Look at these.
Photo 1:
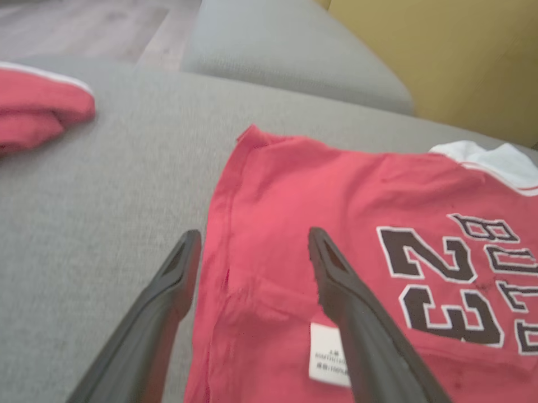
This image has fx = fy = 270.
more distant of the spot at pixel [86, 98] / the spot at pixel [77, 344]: the spot at pixel [86, 98]
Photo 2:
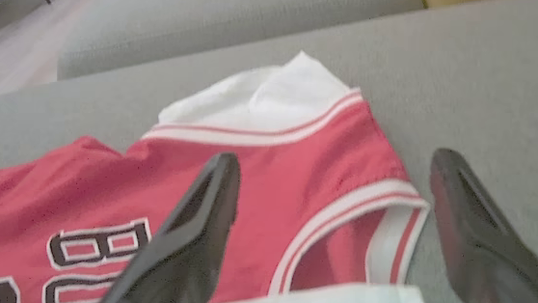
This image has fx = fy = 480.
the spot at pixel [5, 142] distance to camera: 0.43 meters
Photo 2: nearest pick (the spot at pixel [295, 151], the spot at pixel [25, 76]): the spot at pixel [295, 151]
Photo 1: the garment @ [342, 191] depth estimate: 0.24 meters
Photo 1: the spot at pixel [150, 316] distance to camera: 0.07 meters
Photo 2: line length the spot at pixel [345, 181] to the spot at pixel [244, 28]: 0.46 meters
